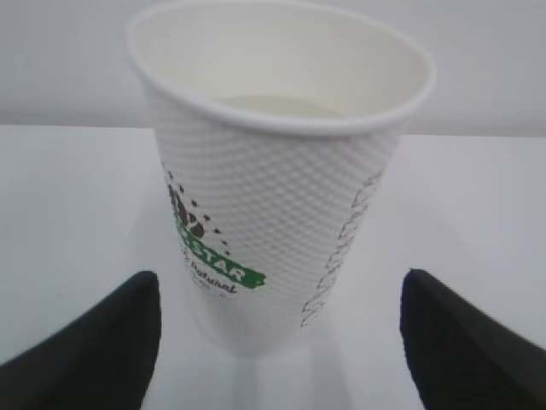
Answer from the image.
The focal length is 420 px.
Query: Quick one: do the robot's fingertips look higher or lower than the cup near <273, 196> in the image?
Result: Lower.
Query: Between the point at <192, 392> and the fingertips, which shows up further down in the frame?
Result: The point at <192, 392>.
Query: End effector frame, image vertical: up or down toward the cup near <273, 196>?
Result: Up.
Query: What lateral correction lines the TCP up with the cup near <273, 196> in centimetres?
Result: Left: 0.2 cm.
